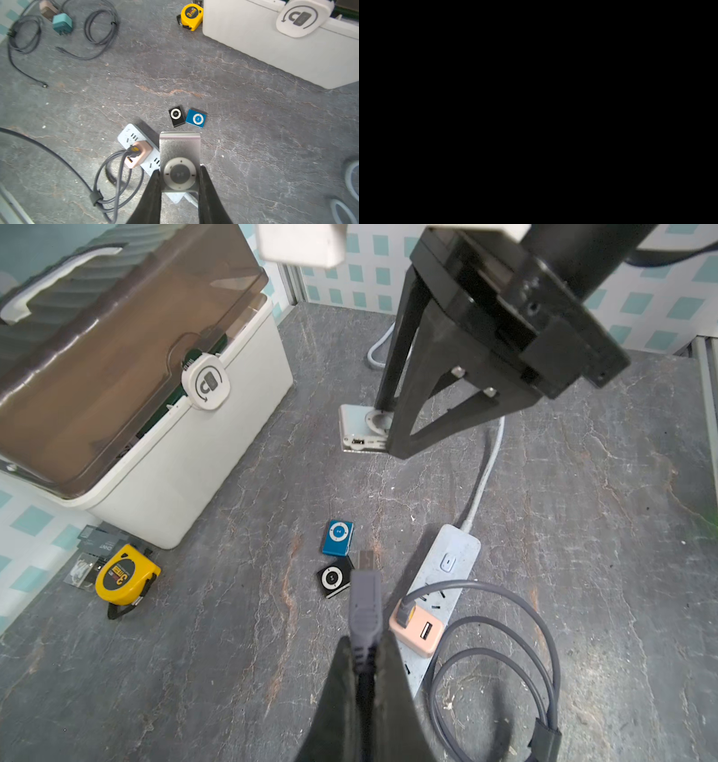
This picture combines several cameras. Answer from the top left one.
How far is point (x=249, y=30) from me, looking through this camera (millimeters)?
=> 242 millimetres
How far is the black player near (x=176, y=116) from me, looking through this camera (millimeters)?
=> 283 millimetres
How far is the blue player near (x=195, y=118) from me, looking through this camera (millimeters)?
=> 278 millimetres
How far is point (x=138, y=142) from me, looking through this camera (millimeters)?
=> 222 millimetres
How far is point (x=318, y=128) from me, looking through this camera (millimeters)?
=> 258 millimetres
